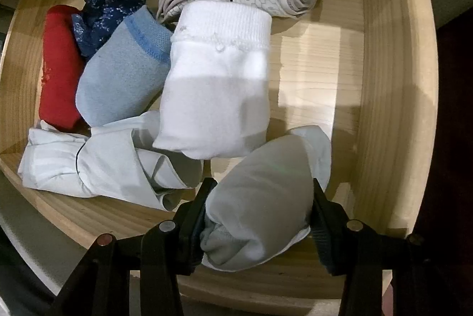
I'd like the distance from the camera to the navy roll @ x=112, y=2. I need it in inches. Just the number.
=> 5.3
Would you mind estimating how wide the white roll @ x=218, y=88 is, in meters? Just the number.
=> 0.056
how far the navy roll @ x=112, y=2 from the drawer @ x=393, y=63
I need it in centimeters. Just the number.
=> 21.1
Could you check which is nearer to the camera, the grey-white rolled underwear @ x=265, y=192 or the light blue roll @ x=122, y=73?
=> grey-white rolled underwear
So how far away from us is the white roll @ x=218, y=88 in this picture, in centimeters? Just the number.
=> 11.0
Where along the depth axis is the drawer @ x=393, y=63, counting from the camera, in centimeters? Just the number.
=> 9.8
